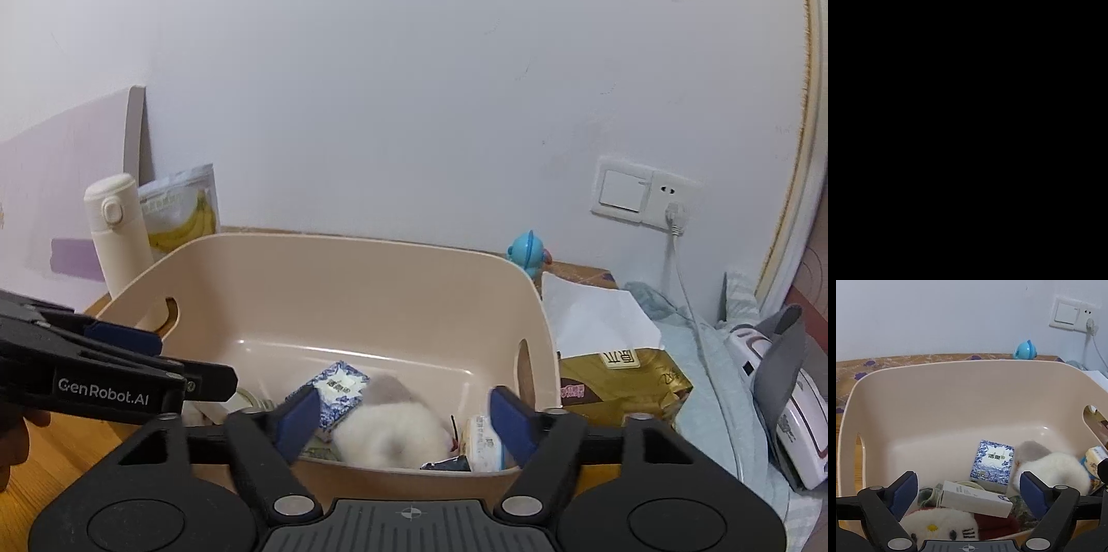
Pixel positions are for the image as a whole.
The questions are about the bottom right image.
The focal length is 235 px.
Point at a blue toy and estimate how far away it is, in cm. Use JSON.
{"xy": [1025, 350], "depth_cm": 49.5}
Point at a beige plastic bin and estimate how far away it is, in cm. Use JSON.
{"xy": [939, 390], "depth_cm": 28.5}
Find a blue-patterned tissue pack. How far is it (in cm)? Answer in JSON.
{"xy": [992, 462], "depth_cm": 28.3}
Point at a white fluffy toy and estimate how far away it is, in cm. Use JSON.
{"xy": [1055, 468], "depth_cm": 25.3}
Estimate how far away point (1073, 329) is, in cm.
58.4
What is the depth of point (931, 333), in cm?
51.2
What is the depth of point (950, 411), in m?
0.311
